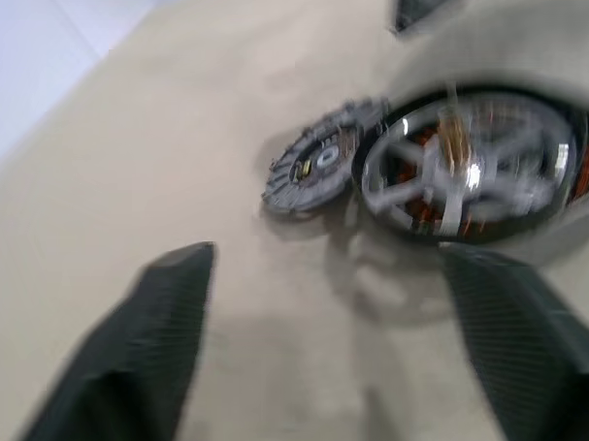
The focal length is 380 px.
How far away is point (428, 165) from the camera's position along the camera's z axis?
166 millimetres

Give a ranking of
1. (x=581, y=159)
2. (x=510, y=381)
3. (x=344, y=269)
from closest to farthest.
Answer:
(x=510, y=381) < (x=581, y=159) < (x=344, y=269)

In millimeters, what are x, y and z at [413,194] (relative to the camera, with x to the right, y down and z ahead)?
(50, -11, 161)

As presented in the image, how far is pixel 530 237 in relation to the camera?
5.61 inches

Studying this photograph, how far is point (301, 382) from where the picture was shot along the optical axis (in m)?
0.149

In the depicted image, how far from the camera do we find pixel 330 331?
159 mm

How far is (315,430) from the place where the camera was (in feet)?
0.446

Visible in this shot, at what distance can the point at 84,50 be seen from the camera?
0.710 metres

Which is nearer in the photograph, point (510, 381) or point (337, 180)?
point (510, 381)

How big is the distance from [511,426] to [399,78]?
0.716 ft

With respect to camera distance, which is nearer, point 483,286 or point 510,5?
point 483,286

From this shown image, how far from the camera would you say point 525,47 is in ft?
0.693

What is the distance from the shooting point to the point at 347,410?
0.136 metres

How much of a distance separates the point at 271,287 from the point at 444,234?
0.085m

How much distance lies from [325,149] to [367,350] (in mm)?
117

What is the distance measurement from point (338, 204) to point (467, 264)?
0.115m

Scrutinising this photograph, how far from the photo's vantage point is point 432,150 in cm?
16.9

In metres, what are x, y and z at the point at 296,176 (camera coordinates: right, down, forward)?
(0.001, -0.025, 0.219)

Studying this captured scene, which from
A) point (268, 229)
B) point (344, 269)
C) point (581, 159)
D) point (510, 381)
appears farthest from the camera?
point (268, 229)

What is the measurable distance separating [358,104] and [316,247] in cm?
9.5

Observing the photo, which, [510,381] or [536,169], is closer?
[510,381]

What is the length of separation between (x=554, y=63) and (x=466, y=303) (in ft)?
0.564

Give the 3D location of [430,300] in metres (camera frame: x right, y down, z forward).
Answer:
(0.052, 0.031, 0.148)
